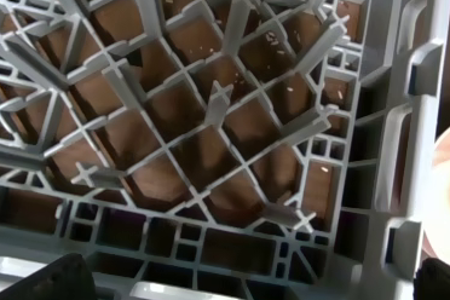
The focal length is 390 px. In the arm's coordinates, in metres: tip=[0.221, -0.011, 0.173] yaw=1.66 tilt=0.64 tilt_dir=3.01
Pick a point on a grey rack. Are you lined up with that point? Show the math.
Grey rack: at (278, 273)
Going straight down, the gripper lands at: (209, 229)
Gap right in the picture ≈ 0.048 m
Gap up in the picture ≈ -0.029 m
Picture right, in the arm's axes = (cos(yaw), sin(yaw)) = (cos(1.66), sin(1.66)) = (-0.089, 0.996)
Picture up, in the arm's axes = (-sin(yaw), cos(yaw)) = (-0.996, -0.089)
Move = gap right * picture right + gap up * picture up = 0.048 * (-0.089, 0.996) + (-0.029) * (-0.996, -0.089) = (0.025, 0.050) m
Target = tip + move = (0.221, -0.011) + (0.025, 0.050) = (0.246, 0.039) m
Distance to move = sqrt(0.025^2 + 0.050^2) = 0.056 m
Lined up (within 0.02 m)? 0.056 >= 0.02, so no
